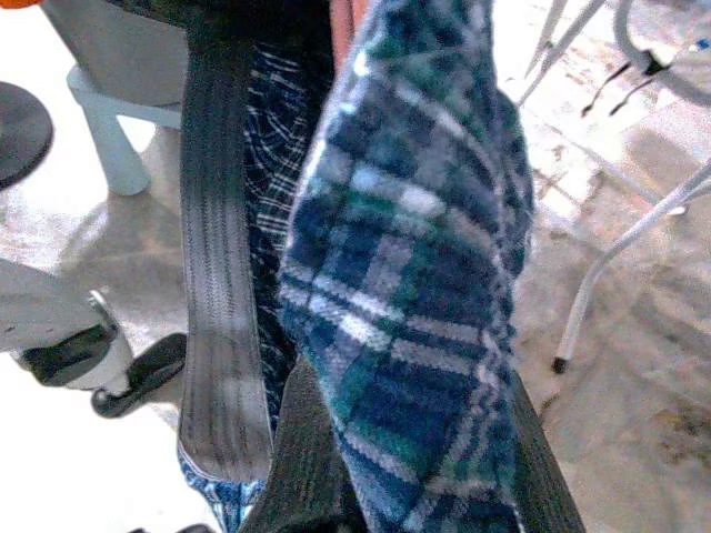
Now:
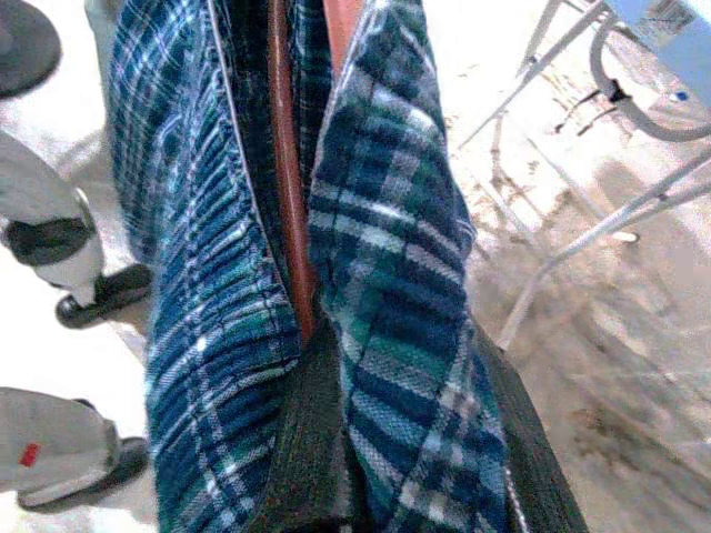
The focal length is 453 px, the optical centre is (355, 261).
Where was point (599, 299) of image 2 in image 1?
[657, 283]
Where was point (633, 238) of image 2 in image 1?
[682, 209]
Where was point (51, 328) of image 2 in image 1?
[89, 424]
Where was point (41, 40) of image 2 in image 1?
[33, 120]
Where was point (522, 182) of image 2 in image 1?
[550, 171]
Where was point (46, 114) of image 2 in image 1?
[48, 195]
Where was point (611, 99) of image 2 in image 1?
[646, 72]
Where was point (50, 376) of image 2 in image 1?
[98, 474]
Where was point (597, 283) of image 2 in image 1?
[651, 266]
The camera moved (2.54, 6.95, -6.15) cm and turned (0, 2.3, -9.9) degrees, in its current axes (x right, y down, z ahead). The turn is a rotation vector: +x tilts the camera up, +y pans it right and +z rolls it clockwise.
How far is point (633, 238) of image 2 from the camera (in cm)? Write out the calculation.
In image 1: (682, 209)
Lens distortion: small
With the camera's turn undone = (682, 209) rotated by (0, -2.3, 9.9) degrees = (659, 264)
Shift in x = 659 - 633 = 26 px
Pixels from centre = 659 - 355 = 304 px
Depth = (focal length * move right - pixels from centre * move ahead) / shift = (453 * 2.54 - 304 * (-6.15)) / 26 = (1150.62 - (-1869.6)) / 26 = 3020.22 / 26 = 116.2 cm
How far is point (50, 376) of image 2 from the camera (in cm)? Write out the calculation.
In image 1: (98, 474)
Lens distortion: small
With the camera's turn undone = (98, 474) rotated by (0, -2.3, 9.9) degrees = (39, 429)
Shift in y = 429 - 376 = 53 px
Pixels from centre = 429 - 261 = 168 px
Depth = (focal length * move down - pixels from centre * move ahead) / shift = (453 * 6.95 - 168 * (-6.15)) / 53 = (3148.35 - (-1033.2)) / 53 = 4181.55 / 53 = 78.9 cm
